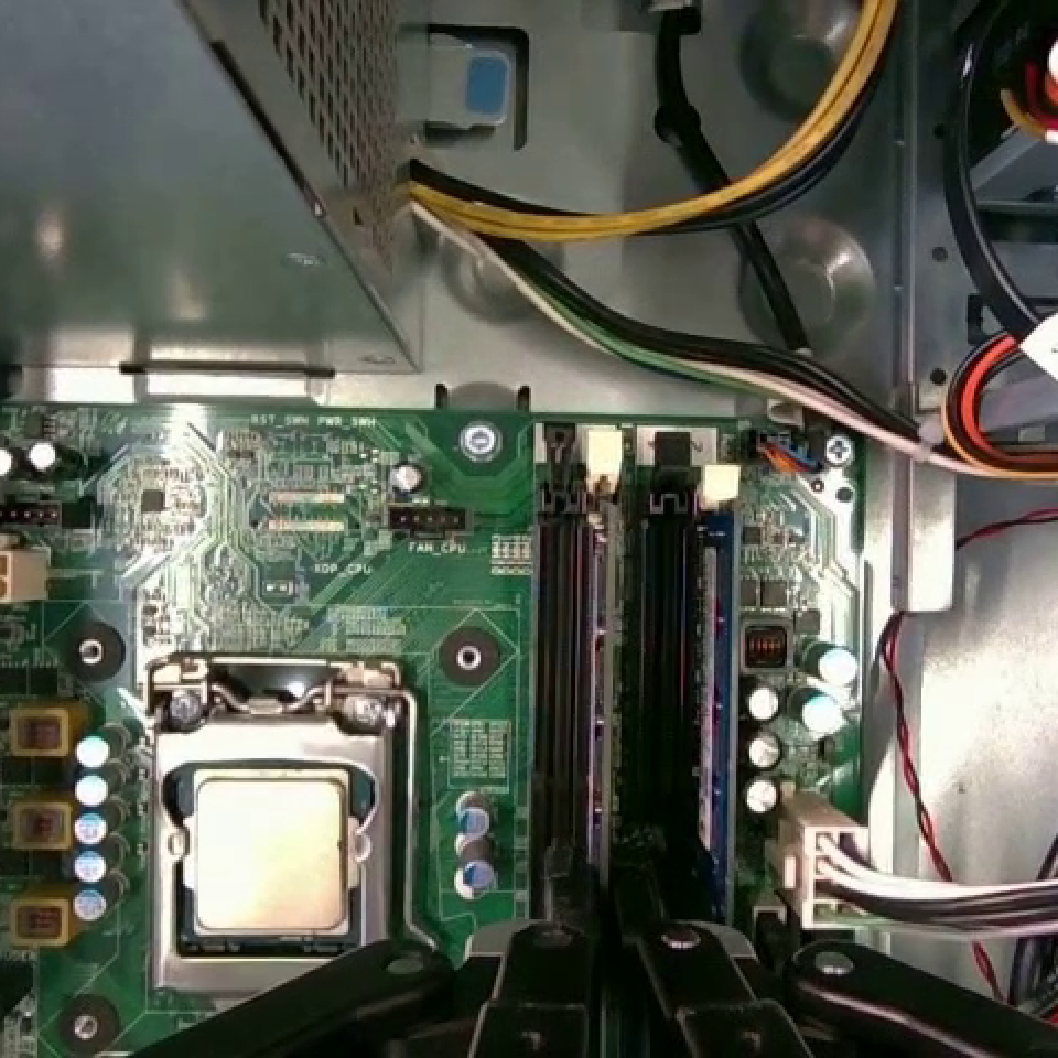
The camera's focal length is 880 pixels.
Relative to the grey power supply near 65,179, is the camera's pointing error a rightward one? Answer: yes
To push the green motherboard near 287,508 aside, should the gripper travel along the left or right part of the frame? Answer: left
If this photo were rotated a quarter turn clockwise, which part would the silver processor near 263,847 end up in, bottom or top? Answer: top
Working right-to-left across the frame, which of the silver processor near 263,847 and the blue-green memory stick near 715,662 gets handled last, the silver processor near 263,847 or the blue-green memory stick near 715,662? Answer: the silver processor
